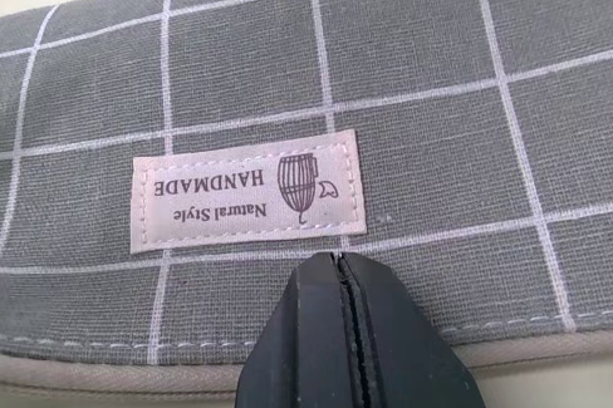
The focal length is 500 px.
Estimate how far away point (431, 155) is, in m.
0.10
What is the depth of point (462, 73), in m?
0.11
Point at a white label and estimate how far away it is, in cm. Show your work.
Pixel: (249, 205)
Edge pixels: (130, 201), (361, 181)
Span in the image = √((361 − 130)² + (201 − 181)²) = 232 px
Actual span ≈ 5.3 cm
Depth = focal length × actual span ÷ span in the image = 500 × 5.3 ÷ 232 = 11.4 cm
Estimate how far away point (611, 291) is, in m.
0.09
